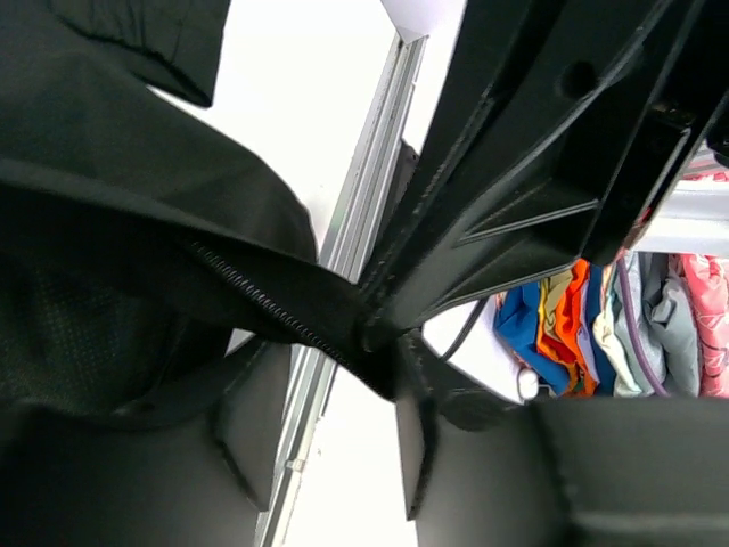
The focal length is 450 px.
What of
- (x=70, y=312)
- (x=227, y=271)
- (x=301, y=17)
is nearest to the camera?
(x=227, y=271)

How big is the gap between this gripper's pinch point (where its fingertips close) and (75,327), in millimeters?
125

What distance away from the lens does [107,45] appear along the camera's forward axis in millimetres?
219

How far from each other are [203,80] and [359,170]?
17.2cm

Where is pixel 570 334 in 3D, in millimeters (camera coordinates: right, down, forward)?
(296, 78, 615)

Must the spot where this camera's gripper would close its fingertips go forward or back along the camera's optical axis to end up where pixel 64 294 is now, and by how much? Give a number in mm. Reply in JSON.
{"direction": "forward", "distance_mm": 41}

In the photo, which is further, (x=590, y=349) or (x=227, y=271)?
(x=590, y=349)

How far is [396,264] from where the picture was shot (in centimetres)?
11.5

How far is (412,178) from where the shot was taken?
0.386 ft

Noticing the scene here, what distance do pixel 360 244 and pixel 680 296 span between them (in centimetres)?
41.6

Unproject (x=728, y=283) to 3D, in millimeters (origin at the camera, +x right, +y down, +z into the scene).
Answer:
(443, 6, 526)

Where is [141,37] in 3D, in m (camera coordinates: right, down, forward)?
(-0.111, -0.125, 0.229)

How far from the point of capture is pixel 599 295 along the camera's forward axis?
23.04 inches

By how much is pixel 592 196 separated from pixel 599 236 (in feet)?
0.053

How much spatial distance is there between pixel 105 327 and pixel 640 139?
8.59 inches

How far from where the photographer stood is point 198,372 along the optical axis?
0.099 metres

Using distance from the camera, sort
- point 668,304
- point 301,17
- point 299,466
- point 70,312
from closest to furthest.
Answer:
point 70,312 < point 299,466 < point 301,17 < point 668,304

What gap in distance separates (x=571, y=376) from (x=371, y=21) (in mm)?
612

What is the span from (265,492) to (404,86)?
46.9 centimetres

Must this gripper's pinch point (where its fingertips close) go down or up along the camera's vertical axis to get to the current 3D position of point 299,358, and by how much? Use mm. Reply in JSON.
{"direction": "down", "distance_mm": 40}

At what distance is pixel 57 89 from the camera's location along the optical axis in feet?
0.629

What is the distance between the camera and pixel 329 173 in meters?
0.366

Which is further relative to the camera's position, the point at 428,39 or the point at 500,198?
the point at 428,39

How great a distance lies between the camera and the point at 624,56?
93 mm

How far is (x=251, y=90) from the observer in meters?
0.303

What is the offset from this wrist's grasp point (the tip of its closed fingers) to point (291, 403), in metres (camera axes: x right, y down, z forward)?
(-0.039, 0.068, 0.152)

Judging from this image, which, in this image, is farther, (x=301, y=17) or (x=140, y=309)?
(x=301, y=17)
